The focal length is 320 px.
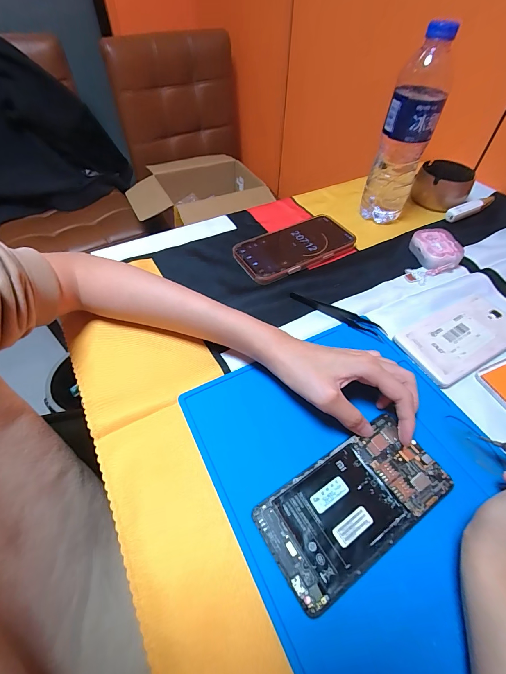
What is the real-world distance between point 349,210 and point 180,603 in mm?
540

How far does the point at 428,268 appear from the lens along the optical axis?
427 millimetres

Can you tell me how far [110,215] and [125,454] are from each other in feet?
3.395

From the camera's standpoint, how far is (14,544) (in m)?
0.256

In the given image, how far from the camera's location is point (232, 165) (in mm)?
1046

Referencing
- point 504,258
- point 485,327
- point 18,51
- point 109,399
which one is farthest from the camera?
point 18,51

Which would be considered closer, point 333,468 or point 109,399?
point 333,468

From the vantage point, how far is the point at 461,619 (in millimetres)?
213

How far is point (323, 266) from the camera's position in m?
0.433

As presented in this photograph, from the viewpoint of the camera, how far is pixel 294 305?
14.96 inches

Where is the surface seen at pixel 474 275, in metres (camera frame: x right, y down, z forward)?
(0.291, -0.082, 0.419)

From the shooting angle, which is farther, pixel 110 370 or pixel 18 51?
pixel 18 51

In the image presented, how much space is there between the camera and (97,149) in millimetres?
1088

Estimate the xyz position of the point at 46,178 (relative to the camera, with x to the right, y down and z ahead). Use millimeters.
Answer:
(-711, -547, 1086)

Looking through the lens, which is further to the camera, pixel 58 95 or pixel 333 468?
pixel 58 95

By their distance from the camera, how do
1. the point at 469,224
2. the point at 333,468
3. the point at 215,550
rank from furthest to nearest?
the point at 469,224 → the point at 333,468 → the point at 215,550

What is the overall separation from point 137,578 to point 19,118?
4.195 ft

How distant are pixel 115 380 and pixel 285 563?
215 mm

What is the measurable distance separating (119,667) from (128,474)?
17.2 cm

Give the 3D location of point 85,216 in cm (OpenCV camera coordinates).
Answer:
(-57.4, -41.4, 108.5)

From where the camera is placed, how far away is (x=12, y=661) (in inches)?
8.84

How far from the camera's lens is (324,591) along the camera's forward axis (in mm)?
217

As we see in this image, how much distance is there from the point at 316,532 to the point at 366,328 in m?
0.209
